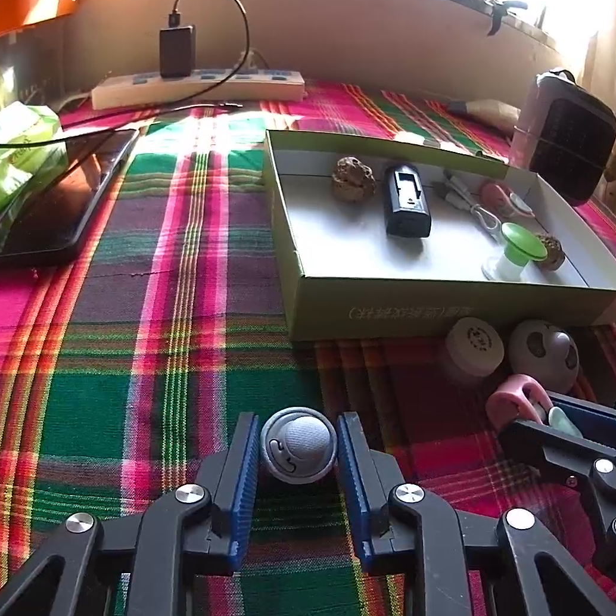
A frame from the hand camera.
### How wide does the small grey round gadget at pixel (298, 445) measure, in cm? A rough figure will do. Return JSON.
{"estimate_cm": 2}

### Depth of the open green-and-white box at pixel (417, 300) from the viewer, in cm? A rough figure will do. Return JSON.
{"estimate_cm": 14}

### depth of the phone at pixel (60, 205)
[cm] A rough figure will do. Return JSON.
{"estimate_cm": 19}

